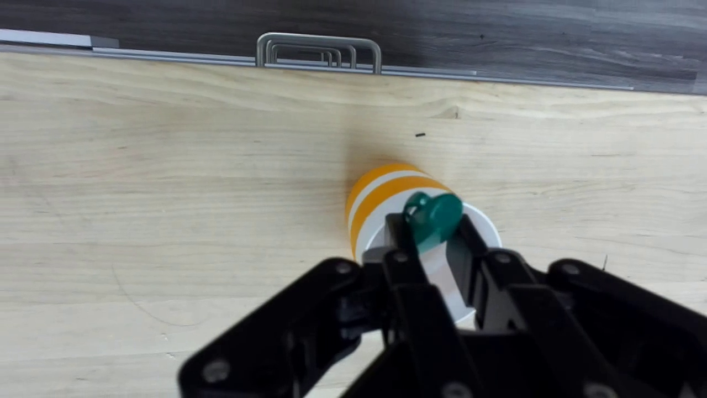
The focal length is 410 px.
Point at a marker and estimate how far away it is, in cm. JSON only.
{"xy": [441, 212], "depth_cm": 14.9}
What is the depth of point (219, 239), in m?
0.262
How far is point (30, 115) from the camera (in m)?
0.221
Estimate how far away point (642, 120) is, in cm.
28.4
